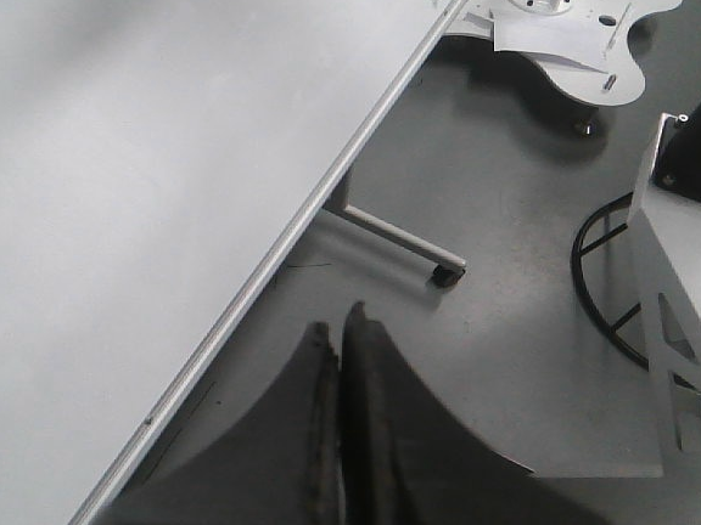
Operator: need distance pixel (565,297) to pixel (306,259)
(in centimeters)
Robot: 53.6
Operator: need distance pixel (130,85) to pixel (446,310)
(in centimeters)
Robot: 91.9
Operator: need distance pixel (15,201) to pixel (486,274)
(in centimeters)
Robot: 103.8
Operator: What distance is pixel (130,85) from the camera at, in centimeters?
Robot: 34.5
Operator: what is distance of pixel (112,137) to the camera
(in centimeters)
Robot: 34.2
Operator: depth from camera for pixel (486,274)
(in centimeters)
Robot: 124.0
